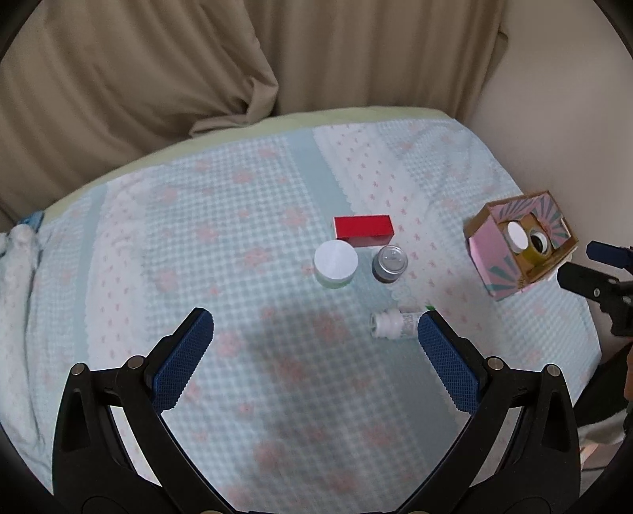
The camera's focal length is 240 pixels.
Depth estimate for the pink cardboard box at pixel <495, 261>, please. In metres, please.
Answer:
I'd say 0.37 m.
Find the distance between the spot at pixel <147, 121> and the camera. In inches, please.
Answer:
About 21 in.
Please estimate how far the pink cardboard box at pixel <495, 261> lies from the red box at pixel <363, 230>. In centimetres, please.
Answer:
That's roughly 27 cm.
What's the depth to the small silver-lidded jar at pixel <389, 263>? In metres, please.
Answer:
I'd say 0.38 m.
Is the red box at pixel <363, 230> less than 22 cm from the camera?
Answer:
No.
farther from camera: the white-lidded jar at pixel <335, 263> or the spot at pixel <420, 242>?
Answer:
the spot at pixel <420, 242>
